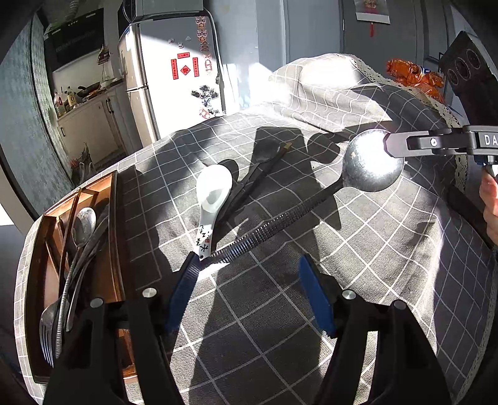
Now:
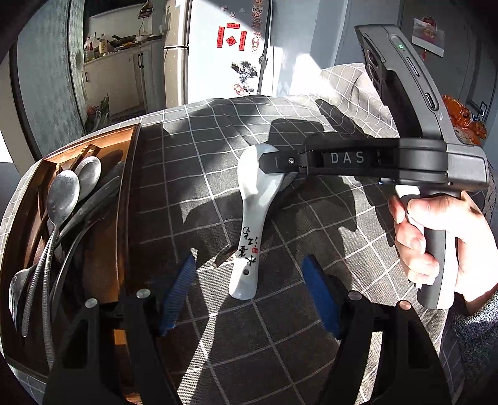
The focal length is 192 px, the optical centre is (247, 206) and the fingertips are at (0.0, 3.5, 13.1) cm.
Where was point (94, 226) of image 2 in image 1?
[95, 257]
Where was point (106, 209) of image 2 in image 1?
[102, 243]
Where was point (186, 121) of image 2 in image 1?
[154, 159]
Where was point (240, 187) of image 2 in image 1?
[199, 202]
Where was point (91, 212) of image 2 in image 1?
[95, 246]
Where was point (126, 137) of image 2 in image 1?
[107, 184]
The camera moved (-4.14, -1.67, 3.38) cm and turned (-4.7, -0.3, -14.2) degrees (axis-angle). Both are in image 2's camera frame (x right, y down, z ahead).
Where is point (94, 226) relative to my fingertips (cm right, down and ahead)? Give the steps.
In image 1: (95, 257)
Lens distortion: too large to triangulate
Estimated depth ≈ 12.2 cm
Right of the camera ≈ -12.8 cm
Down from the camera ≈ 1.7 cm
From the fingertips = (right, down, depth) − fingertips = (-12.8, 1.7, 12.2) − (0.0, 3.5, 13.1) = (-12.8, -1.8, -0.9) cm
If I closed now, would that point be between the fingertips? no
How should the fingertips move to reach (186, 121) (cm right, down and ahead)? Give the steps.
In image 1: (154, 159)
Lens distortion: too large to triangulate
Estimated depth ≈ 25.1 cm
Right of the camera ≈ -8.9 cm
Down from the camera ≈ -12.4 cm
From the fingertips = (right, down, depth) − fingertips = (-8.9, -12.4, 25.1) − (0.0, 3.5, 13.1) = (-8.9, -15.9, 12.0) cm
If I closed now, would that point be between the fingertips? no
